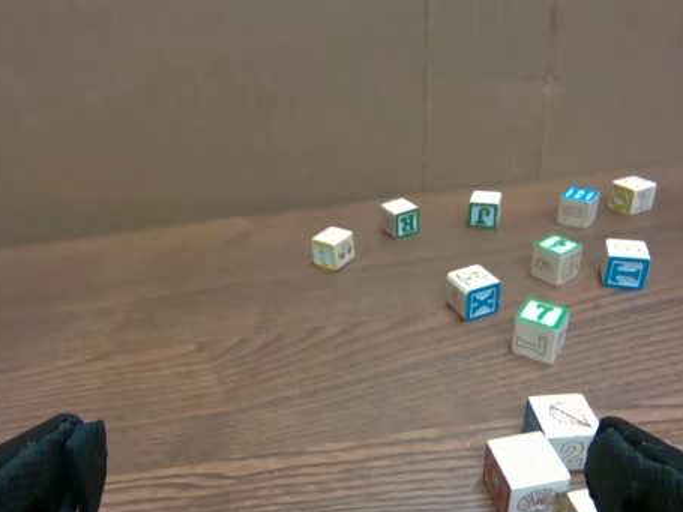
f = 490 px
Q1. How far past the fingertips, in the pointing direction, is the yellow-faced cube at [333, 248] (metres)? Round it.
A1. 0.35

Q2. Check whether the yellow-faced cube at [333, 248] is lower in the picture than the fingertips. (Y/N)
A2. N

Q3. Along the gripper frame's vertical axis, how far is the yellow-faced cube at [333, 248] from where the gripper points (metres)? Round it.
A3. down 0.11

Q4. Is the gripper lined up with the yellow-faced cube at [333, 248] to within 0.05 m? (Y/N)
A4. N

